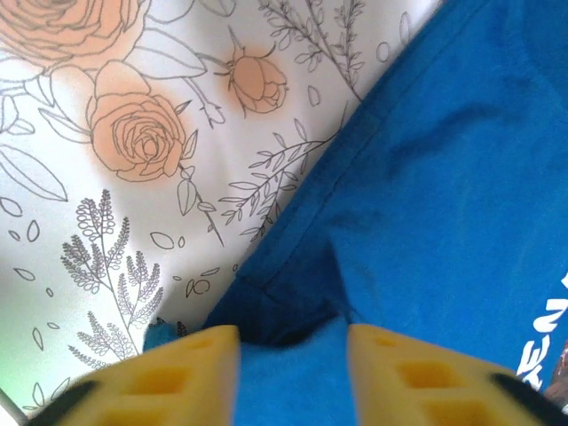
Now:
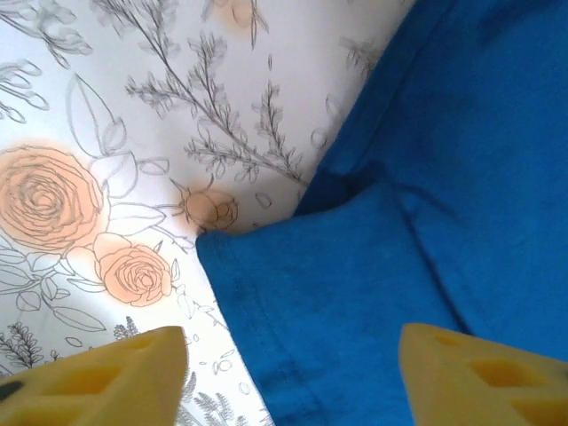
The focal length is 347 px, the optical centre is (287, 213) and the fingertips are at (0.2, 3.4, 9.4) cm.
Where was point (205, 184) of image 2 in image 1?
[264, 50]
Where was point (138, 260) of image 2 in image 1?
[151, 116]
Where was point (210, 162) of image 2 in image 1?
[278, 28]
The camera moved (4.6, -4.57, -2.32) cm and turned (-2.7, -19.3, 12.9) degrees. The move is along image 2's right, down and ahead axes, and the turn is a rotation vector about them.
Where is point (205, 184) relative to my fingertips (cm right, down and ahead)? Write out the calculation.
In image 1: (264, 50)
Lens distortion: small
Corrected for the turn = (264, 50) rotated by (2.7, 19.3, -12.9) degrees = (343, 23)
Disparity in y = 23 - 184 = -161 px
Pixels from centre = 23 - 213 = -190 px
Depth = (focal length * move down - pixels from centre * move ahead) / disparity = (347 * (-4.57) - (-190) * (-2.32)) / (-161) = (-1585.79 - 440.8) / (-161) = -2026.59 / (-161) = 12.6 cm
Right of the camera = (x - centre x) * depth / focal length = (205 - 287) * 12.6 / 347 = -3.0 cm
Down from the camera = (y - centre y) * depth / focal length = (184 - 213) * 12.6 / 347 = -1.1 cm
From the fingertips = (right, down, depth) - fingertips = (-3.0, -1.1, 12.6) - (0.2, 3.4, 9.4) = (-3.2, -4.5, 3.2) cm
Is that point where the fingertips would close? no
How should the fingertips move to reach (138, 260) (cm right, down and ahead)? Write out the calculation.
In image 1: (151, 116)
Lens distortion: small
Corrected for the turn = (151, 116) rotated by (2.7, 19.3, -12.9) degrees = (254, 125)
Disparity in y = 125 - 260 = -135 px
Pixels from centre = 125 - 213 = -88 px
Depth = (focal length * move down - pixels from centre * move ahead) / disparity = (347 * (-4.57) - (-88) * (-2.32)) / (-135) = (-1585.79 - 204.16) / (-135) = -1789.95 / (-135) = 13.3 cm
Right of the camera = (x - centre x) * depth / focal length = (138 - 287) * 13.3 / 347 = -5.7 cm
Down from the camera = (y - centre y) * depth / focal length = (260 - 213) * 13.3 / 347 = 1.8 cm
From the fingertips = (right, down, depth) - fingertips = (-5.7, 1.8, 13.3) - (0.2, 3.4, 9.4) = (-5.9, -1.6, 3.9) cm
Is that point where the fingertips would close? no
